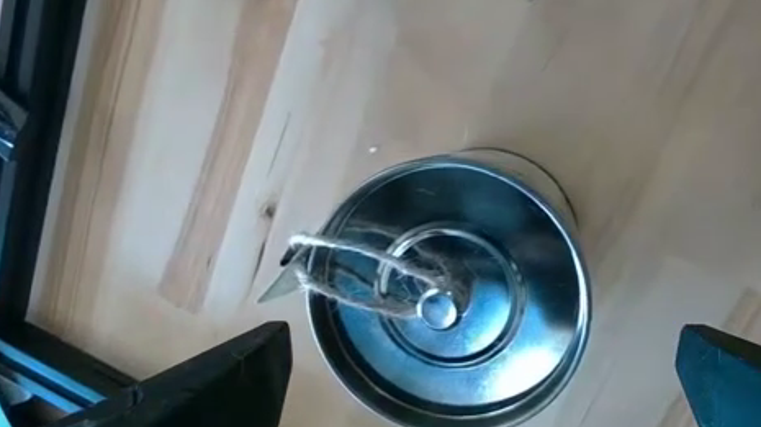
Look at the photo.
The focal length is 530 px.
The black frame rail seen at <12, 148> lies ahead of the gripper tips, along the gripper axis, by 14 cm.
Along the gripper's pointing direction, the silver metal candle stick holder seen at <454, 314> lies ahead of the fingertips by 3 cm.
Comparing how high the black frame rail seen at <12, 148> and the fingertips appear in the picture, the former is higher.
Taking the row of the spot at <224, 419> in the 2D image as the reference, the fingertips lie above it.
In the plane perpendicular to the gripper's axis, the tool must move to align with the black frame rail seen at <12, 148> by 20 cm left and 3 cm up.
